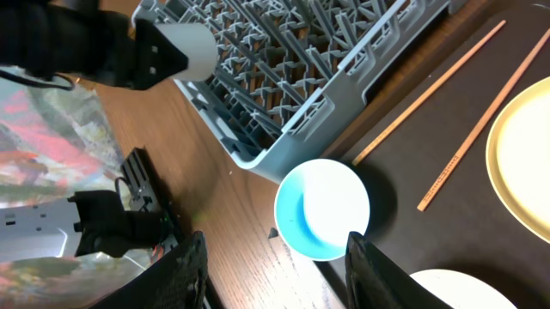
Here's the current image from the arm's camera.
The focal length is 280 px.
The approach depth from the fingertips to the plate @ (518, 142) is about 19.5 centimetres.
Compared with the fingertips, the plate @ (518, 142) sits off to the side by 25.3 centimetres right.
